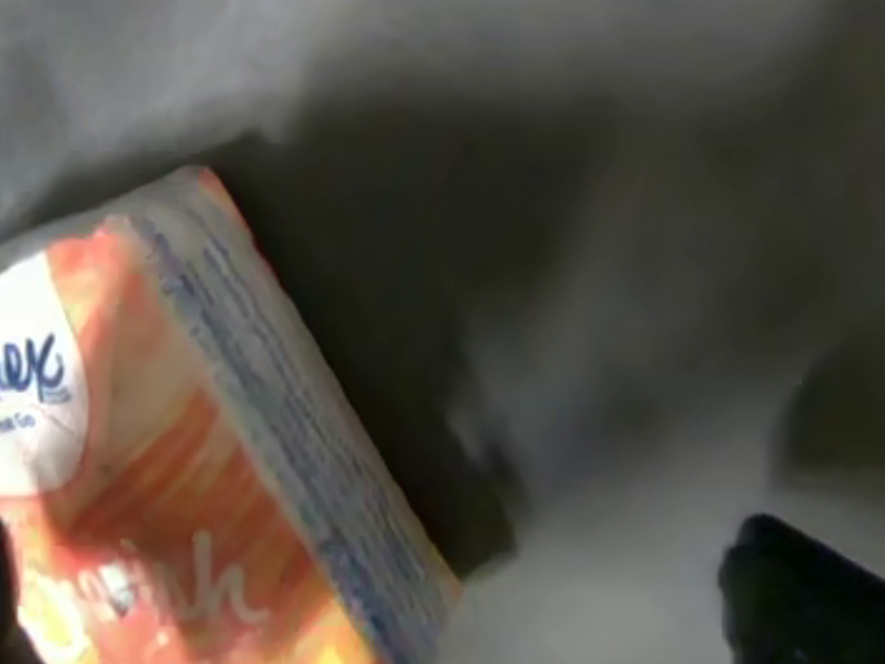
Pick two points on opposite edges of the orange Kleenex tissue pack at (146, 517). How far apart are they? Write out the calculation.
Physical size: about 4.7 cm
Edge pixels: (18, 593), (345, 401)
Apparent size = sqrt((345 - 18)^2 + (593 - 401)^2) = 379 px
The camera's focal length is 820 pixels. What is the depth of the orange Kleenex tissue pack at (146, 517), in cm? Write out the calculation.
Depth = focal length * physical size / apparent size = 820 * 4.7 / 379 = 10.2 cm
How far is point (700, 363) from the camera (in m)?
0.104
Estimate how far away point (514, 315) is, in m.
0.107
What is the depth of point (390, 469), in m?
0.120
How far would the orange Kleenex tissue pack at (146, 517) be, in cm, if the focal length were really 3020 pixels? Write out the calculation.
Depth = focal length * physical size / apparent size = 3020 * 4.7 / 379 = 37.5 cm
